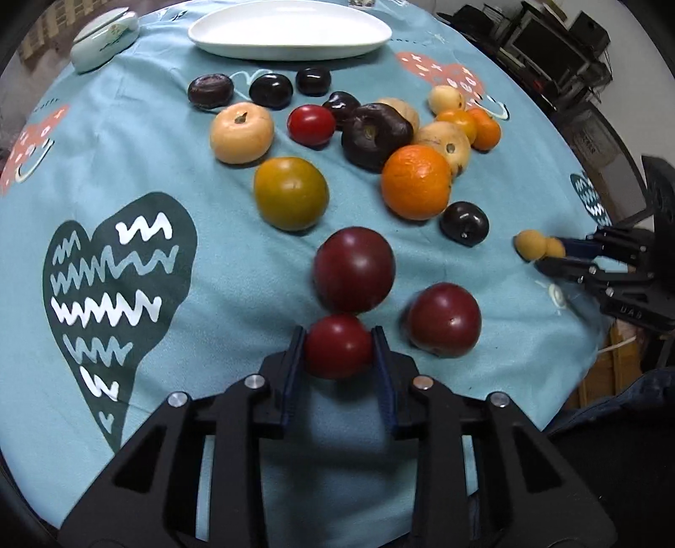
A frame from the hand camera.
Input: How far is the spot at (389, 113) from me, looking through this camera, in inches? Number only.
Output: 5.7
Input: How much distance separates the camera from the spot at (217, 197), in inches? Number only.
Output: 5.5
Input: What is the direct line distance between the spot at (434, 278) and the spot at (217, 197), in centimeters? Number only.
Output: 14.0
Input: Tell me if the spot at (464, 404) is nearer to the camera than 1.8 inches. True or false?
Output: False
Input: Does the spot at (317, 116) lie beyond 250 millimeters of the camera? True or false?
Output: False
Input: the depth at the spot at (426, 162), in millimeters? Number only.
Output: 130
